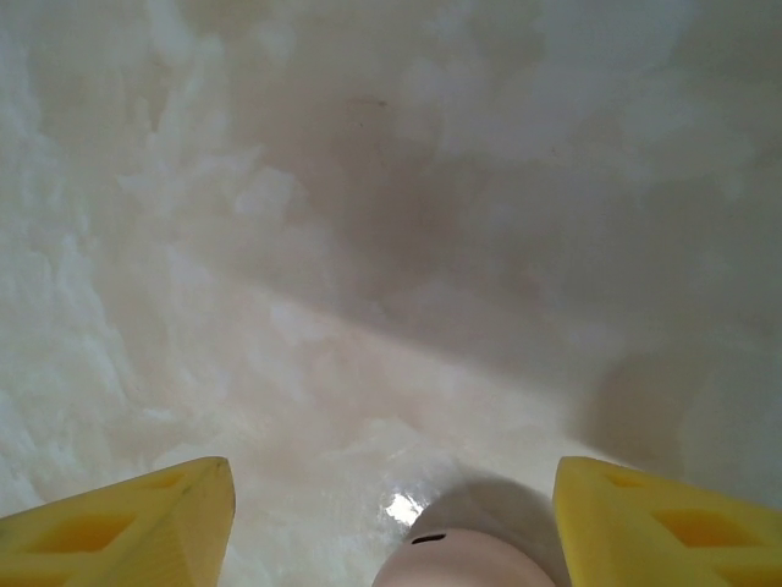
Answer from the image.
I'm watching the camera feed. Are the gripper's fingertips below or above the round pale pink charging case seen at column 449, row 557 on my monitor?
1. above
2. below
1

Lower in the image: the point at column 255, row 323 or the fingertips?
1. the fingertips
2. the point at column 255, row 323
1

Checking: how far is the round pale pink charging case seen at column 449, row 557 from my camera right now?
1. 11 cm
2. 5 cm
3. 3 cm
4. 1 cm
1

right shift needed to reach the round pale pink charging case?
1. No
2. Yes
2

